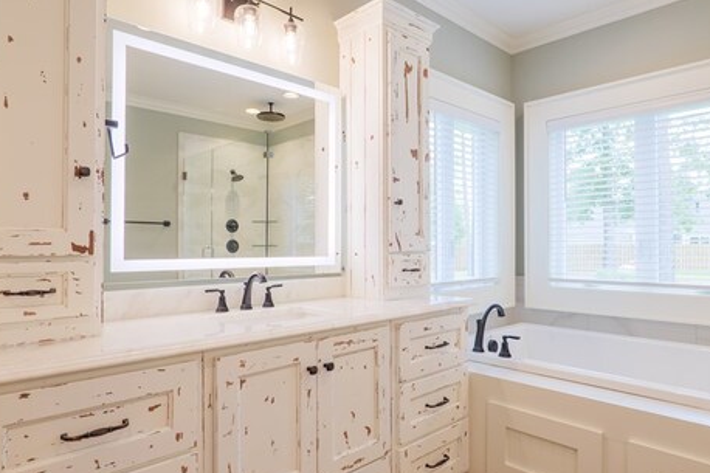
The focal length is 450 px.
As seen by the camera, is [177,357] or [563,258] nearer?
[177,357]

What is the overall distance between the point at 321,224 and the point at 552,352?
6.18 ft

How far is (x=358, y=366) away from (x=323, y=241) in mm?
726

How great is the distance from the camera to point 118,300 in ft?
5.15

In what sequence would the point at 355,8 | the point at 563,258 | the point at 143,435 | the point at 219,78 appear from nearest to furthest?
the point at 143,435, the point at 219,78, the point at 355,8, the point at 563,258

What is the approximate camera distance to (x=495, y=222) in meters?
3.14

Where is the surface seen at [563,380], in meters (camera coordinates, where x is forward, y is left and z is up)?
(1.96, -0.94, -0.65)

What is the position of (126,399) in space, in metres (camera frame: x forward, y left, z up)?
(1.10, 0.55, -0.40)

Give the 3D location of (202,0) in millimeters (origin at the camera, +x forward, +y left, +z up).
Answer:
(1757, 585, 907)

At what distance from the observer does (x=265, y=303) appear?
6.18 feet

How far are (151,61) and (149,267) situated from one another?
0.76m

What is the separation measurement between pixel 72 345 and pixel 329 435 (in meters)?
0.83

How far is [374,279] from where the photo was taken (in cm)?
212

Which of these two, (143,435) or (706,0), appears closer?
(143,435)

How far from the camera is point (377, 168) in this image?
212cm

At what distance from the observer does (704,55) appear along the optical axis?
250 centimetres

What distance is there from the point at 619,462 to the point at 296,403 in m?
1.25

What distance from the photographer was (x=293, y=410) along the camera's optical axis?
4.68 ft

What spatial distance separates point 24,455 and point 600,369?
2903mm

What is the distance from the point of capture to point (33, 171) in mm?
1213

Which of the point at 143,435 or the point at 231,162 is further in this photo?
the point at 231,162

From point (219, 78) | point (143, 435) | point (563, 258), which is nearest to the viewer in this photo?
point (143, 435)

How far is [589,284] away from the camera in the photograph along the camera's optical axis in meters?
2.93
